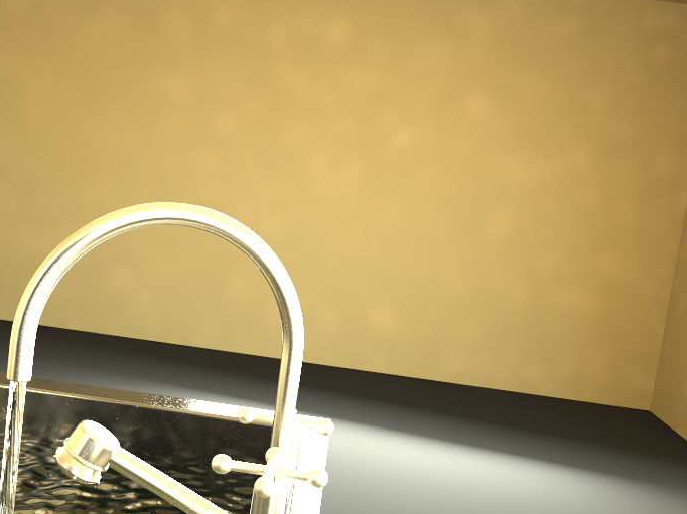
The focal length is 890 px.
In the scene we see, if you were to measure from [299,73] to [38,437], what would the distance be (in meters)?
4.42

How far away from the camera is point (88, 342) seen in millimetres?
5740

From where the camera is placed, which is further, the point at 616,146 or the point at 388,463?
the point at 616,146

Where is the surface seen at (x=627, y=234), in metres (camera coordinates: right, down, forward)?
(1.87, -0.14, 5.95)

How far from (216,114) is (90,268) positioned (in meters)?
1.35

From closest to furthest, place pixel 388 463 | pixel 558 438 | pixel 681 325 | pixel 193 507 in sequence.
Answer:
pixel 193 507 < pixel 388 463 < pixel 558 438 < pixel 681 325

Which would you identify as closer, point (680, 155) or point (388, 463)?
point (388, 463)

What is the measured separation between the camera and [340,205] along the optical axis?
5.97m

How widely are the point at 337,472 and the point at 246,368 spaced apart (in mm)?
1873

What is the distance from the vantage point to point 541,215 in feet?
19.5

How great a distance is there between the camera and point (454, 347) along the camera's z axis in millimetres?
6032

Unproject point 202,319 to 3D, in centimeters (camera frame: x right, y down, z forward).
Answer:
(-96, 43, 605)

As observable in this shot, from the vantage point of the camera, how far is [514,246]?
597 cm

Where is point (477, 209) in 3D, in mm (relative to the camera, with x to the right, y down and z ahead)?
(889, -312, 5953)

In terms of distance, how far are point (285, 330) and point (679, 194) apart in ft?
18.3

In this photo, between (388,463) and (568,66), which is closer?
(388,463)

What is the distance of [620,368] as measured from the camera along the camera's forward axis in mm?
6022

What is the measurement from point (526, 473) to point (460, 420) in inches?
33.6

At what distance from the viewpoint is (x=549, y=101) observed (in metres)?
5.89

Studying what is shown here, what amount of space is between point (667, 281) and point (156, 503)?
505cm

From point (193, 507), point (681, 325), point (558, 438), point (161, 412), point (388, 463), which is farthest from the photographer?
point (681, 325)

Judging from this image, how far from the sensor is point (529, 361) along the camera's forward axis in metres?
6.03

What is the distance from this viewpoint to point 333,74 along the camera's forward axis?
5.90 metres
